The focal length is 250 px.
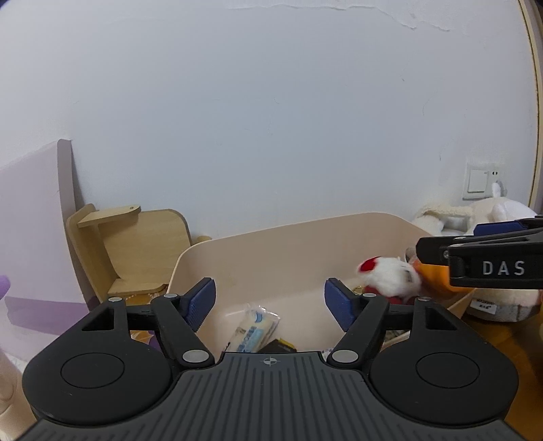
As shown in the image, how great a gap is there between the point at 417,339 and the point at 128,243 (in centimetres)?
42.9

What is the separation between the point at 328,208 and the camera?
44.1 centimetres

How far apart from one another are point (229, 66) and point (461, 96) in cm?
46.4

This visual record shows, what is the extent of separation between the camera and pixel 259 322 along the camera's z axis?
324mm

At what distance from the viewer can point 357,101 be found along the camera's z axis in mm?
371

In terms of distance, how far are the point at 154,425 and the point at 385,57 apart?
0.498 m

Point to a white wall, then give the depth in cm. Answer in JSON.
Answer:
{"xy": [272, 102], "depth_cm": 36.3}

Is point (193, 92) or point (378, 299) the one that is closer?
point (378, 299)

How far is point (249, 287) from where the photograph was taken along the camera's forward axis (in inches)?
13.63

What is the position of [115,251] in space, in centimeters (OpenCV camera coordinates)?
(-27.9, 5.2, 39.3)

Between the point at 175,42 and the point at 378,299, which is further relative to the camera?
the point at 175,42

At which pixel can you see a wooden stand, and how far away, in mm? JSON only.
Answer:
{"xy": [136, 251], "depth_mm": 388}

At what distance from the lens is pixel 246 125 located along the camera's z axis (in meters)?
0.374

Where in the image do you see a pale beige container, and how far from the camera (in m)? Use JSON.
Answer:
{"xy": [272, 244], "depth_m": 0.333}

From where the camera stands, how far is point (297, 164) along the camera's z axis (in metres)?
0.406

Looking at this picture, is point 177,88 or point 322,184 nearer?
point 177,88

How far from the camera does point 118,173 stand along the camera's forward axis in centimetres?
38.0

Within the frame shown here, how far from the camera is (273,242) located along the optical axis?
1.092ft

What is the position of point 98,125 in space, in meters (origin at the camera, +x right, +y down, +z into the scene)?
(-0.298, -0.167, 0.341)

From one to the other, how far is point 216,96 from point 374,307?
368 millimetres

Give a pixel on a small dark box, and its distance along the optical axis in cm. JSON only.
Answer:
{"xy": [278, 346], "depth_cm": 28.0}
